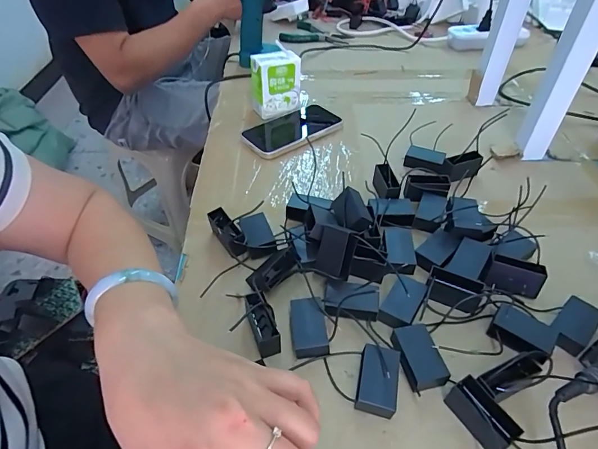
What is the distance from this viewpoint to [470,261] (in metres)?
0.38

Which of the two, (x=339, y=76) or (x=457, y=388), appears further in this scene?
(x=339, y=76)

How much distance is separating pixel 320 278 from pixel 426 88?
482mm

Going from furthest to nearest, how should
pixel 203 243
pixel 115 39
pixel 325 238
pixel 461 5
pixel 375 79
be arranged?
pixel 461 5, pixel 115 39, pixel 375 79, pixel 203 243, pixel 325 238

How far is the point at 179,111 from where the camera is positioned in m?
0.91

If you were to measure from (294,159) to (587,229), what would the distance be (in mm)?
353

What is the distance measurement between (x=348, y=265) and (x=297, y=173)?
177 millimetres

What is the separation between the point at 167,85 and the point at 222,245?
709 millimetres

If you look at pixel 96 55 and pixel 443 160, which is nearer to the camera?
pixel 443 160

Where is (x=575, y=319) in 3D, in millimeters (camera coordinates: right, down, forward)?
(244, 84, 349)

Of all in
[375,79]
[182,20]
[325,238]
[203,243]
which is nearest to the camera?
[325,238]

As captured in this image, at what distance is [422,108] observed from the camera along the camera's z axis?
0.64m

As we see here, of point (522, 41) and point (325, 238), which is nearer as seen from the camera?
point (325, 238)

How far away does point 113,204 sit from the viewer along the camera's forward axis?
0.36 m

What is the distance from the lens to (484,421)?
0.916ft

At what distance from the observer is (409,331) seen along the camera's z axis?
33.0 centimetres

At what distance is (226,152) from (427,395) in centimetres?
39.9

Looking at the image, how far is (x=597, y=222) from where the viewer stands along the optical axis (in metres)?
0.45

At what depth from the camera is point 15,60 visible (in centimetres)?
97.6

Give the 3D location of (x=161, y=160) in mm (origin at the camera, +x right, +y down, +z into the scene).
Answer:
(-410, -192, 1177)

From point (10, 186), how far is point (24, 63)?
3.008ft

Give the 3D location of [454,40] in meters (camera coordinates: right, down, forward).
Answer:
(0.325, -0.383, 0.822)

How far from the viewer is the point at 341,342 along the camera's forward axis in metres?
0.34
